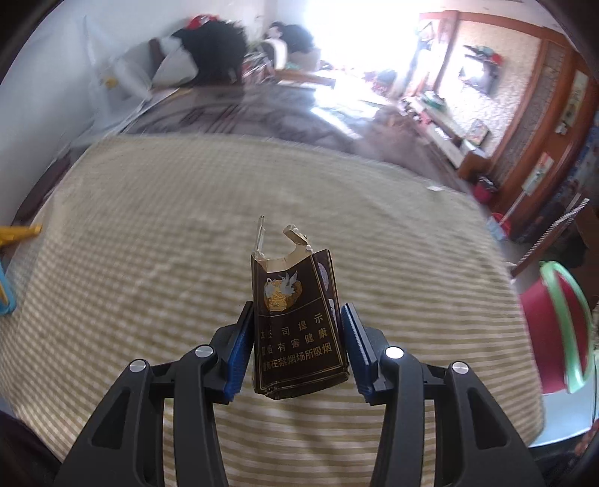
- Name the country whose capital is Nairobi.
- Kenya
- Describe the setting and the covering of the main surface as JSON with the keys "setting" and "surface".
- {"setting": "cluttered room in a home", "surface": "beige and white checked cloth"}
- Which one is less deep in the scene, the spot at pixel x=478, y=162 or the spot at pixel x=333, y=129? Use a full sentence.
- Depth-wise, of the spot at pixel x=478, y=162 and the spot at pixel x=333, y=129, the nearer is the spot at pixel x=333, y=129.
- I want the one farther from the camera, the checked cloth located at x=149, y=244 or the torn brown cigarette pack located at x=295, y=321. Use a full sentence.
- Of the checked cloth located at x=149, y=244 and the torn brown cigarette pack located at x=295, y=321, the one with the larger depth is the checked cloth.
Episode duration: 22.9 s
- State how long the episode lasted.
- 22.9 seconds
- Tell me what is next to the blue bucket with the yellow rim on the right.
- The bucket-like container on the right is pinkish red with a light green rim, not blue with a yellow rim.
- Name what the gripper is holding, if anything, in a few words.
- a torn, dark brown cigarette pack
